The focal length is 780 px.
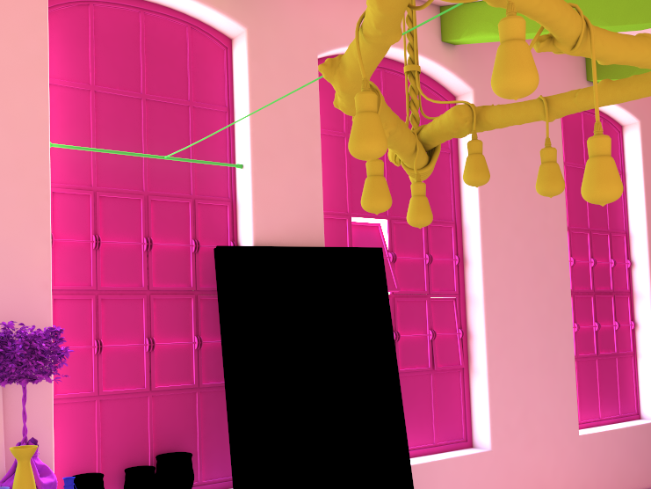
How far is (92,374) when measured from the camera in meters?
4.41

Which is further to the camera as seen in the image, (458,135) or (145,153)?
(145,153)

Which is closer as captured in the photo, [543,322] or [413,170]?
[413,170]

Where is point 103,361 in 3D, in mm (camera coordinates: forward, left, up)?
(4451, 1268, -665)

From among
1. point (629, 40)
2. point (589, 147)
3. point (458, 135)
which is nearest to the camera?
point (589, 147)

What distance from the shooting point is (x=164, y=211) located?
4780 mm

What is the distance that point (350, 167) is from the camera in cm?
567

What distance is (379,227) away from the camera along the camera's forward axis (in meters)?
5.86

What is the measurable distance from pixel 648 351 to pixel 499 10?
3721 millimetres

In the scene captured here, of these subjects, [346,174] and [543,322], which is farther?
[543,322]

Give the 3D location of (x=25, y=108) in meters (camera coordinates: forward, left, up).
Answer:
(4.16, 1.57, 0.71)

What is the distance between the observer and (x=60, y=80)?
14.8ft

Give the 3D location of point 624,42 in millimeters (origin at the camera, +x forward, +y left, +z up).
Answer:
(2125, -812, 547)

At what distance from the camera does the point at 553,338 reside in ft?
21.2

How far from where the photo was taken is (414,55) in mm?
3251

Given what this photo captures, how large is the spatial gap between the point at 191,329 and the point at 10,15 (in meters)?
2.00

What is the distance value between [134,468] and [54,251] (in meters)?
1.31

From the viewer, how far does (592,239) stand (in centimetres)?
725

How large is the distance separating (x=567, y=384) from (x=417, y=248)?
6.07 ft

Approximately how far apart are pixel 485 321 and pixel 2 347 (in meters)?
3.63

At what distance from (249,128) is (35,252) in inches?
61.1

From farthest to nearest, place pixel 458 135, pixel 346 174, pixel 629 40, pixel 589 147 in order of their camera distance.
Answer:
pixel 346 174 > pixel 458 135 > pixel 629 40 > pixel 589 147

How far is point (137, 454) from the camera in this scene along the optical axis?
14.8 feet
